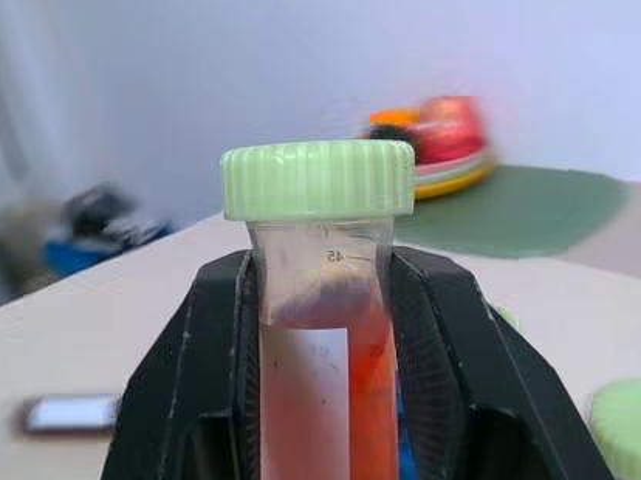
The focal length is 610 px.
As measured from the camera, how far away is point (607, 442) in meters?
0.161

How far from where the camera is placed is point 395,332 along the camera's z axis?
105 mm

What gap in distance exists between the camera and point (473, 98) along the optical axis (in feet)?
2.312

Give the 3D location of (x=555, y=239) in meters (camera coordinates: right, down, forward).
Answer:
(0.198, 0.000, 0.538)

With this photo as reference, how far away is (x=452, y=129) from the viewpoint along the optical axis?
685 millimetres

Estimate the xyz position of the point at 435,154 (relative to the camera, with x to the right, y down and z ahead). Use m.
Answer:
(0.123, -0.092, 0.679)

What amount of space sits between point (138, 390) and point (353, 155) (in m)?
0.047

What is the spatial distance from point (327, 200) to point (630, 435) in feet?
0.381

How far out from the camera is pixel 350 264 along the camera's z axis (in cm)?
10.2

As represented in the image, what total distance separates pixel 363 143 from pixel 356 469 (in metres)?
0.058

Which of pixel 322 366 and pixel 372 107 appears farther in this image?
pixel 372 107

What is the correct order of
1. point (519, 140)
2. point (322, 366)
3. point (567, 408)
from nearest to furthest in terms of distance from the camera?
point (567, 408) < point (322, 366) < point (519, 140)

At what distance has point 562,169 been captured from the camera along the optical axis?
671 mm

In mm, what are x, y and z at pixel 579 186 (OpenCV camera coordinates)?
(256, -52, 633)

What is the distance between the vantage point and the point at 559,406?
2.68 inches

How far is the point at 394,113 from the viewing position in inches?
29.86

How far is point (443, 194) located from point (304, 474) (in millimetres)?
586

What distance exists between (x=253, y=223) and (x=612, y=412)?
12.1 cm

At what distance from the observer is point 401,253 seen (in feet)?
0.351

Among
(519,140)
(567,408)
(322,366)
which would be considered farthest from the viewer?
(519,140)

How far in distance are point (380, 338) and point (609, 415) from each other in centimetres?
9.3

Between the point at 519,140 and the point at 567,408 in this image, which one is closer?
the point at 567,408
